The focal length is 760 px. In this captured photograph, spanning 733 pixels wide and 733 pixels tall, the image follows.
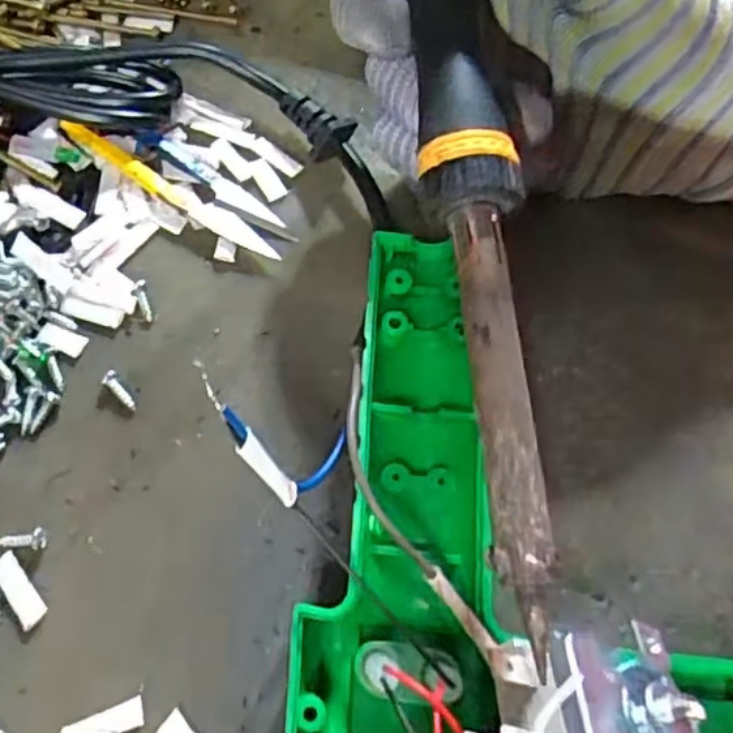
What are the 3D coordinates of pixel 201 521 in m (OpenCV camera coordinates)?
(-0.049, 0.044, 0.225)

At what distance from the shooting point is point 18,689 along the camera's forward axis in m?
0.204

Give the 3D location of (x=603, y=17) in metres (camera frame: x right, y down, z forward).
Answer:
(0.061, -0.091, 0.200)

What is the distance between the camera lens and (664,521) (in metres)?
0.245

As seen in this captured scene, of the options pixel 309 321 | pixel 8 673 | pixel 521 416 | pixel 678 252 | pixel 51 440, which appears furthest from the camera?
pixel 678 252

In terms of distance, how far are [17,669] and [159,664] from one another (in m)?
0.038

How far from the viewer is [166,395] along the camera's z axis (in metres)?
0.238

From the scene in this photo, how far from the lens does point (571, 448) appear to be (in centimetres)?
24.9

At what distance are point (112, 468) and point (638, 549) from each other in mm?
152

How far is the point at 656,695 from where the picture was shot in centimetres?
18.4

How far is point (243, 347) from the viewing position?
24.6 cm

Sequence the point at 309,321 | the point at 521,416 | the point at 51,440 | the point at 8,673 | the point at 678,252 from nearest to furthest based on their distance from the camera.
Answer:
1. the point at 521,416
2. the point at 8,673
3. the point at 51,440
4. the point at 309,321
5. the point at 678,252

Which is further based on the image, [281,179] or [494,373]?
[281,179]

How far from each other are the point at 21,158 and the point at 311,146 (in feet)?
0.343

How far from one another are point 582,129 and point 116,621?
0.643ft

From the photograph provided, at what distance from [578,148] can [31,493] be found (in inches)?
7.74

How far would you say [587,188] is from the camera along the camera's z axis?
0.255m

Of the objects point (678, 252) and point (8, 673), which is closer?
point (8, 673)

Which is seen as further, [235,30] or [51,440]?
[235,30]

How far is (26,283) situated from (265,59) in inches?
5.18

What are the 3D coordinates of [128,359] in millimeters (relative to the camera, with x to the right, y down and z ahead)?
(-77, -3, 240)

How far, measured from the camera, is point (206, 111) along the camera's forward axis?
27.0 centimetres

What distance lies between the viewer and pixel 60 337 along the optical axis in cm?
23.8
